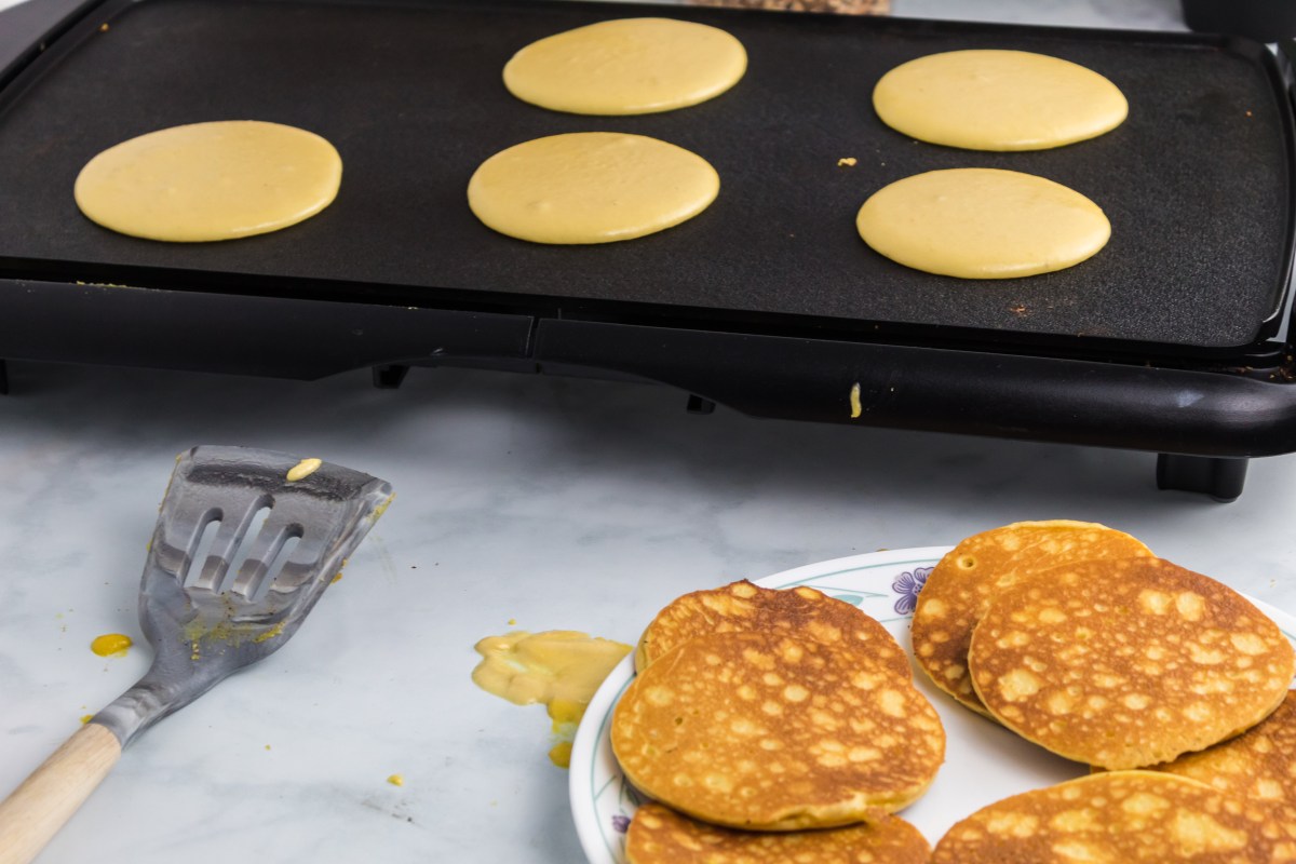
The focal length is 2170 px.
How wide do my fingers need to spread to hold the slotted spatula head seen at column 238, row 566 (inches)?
2.6 in
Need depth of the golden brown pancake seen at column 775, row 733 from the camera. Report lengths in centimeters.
69.7 cm
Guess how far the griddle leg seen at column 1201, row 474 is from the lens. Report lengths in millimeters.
874 mm
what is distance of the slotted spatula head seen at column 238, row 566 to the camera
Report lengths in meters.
0.841 m
